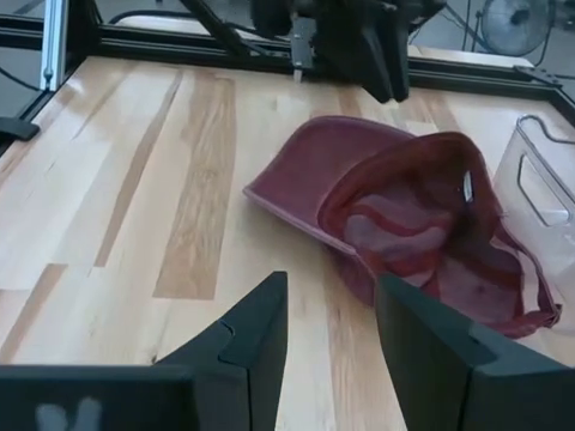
the maroon cloth near (361, 183) left or right of hand: right
forward TCP travel left to the maroon cloth near (361, 183) (meters): 0.26
